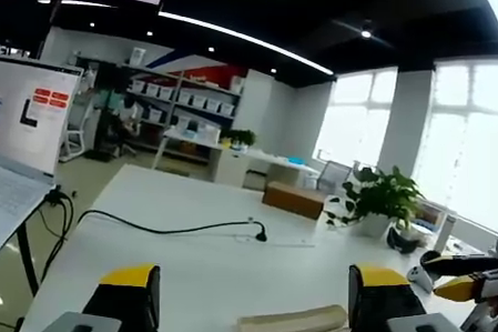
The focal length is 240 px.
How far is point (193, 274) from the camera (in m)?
0.449
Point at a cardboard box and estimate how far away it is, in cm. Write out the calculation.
Location: (305, 202)
Opposite edges: (265, 191), (322, 207)
Span in pixels = √((322 - 265)² + (207 - 191)²) = 59 px
Real span ≈ 28.6 cm
Distance = focal length · real span / span in pixels = 240 · 28.6 / 59 = 116.3 cm
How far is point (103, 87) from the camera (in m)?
3.220
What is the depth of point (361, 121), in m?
3.736
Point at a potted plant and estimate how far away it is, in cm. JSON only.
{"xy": [380, 199], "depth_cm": 101.3}
